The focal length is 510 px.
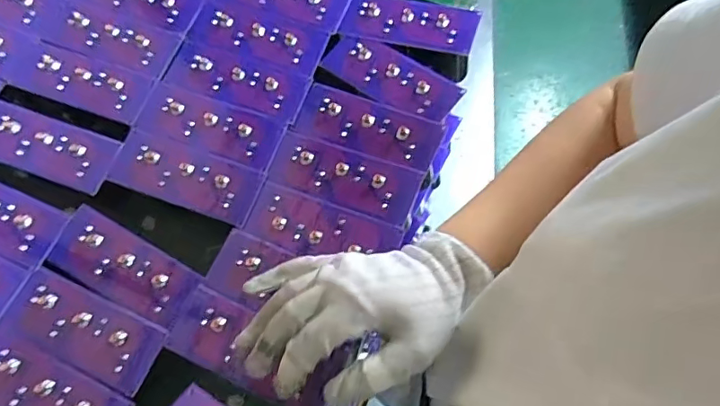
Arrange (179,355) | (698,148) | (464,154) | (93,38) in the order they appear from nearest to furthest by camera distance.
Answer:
(698,148), (179,355), (93,38), (464,154)

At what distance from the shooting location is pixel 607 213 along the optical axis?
0.756 ft

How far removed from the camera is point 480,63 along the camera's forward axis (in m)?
1.622

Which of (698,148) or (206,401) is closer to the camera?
(698,148)

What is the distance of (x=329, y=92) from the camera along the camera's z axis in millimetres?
492

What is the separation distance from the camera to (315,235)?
0.433m

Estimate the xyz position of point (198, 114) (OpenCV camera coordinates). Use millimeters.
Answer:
(-153, -84, 488)

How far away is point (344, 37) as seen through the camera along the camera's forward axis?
1.703 feet

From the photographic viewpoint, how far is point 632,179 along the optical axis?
23.5 cm

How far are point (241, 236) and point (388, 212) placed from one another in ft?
0.422

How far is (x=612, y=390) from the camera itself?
19.8 centimetres

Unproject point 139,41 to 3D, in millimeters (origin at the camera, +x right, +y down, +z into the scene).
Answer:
(-223, -163, 520)

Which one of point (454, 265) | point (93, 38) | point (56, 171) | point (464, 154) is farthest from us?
point (464, 154)

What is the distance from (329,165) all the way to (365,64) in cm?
11.4

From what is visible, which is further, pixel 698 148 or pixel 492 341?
pixel 492 341

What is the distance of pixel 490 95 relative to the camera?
159.8cm

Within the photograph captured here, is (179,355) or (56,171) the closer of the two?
(179,355)

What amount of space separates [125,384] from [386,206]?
0.827 feet

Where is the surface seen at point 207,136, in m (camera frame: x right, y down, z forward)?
(-0.143, -0.063, 0.483)

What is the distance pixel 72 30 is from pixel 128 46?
68mm

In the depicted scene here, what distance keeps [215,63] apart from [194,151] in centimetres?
9.8

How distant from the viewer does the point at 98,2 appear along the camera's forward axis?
1.780ft

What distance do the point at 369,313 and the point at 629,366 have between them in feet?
0.483
